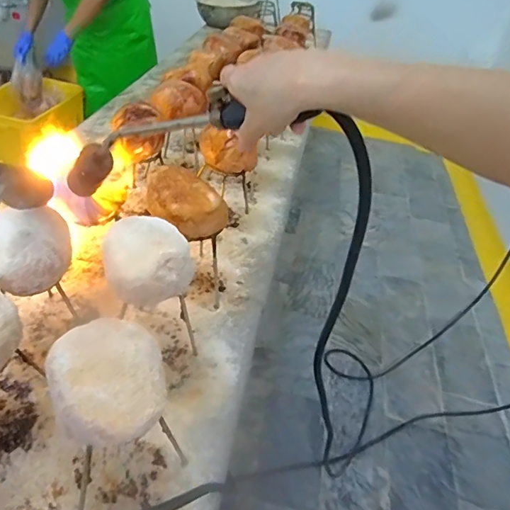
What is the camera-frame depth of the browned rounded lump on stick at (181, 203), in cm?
77.2
